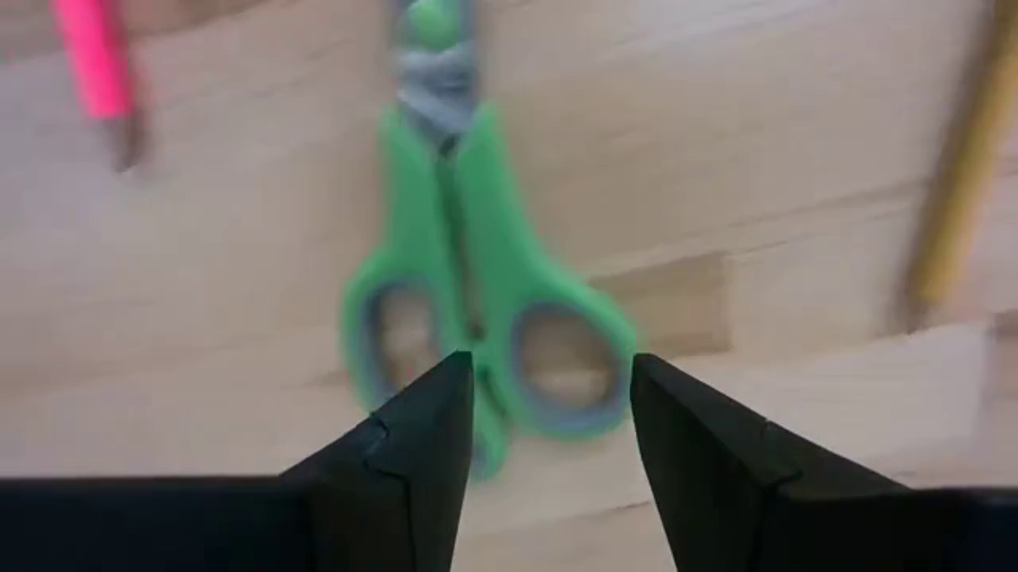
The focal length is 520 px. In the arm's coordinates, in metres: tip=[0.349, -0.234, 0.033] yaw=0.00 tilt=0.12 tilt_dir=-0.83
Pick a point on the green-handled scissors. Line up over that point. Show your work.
Green-handled scissors: pixel (462, 272)
Where the gripper would land: (542, 318)
Error right in the image ~ -0.020 m
Error up in the image ~ 0.014 m
Image right, in the arm's axes = (cos(yaw), sin(yaw)) = (cos(0.00), sin(0.00)) = (1.000, 0.000)
Image up, in the arm's axes = (-sin(yaw), cos(yaw)) = (0.000, 1.000)
Move = error right * image right + error up * image up = -0.020 * (1.000, 0.000) + 0.014 * (0.000, 1.000) = (-0.020, 0.014) m
Goal = tip + move = (0.349, -0.234) + (-0.020, 0.014) = (0.329, -0.220) m
Length of the move = sqrt((-0.020)**2 + 0.014**2) = 0.024 m
Lined up before the move (within 0.02 m)? 0.024 >= 0.02, so no
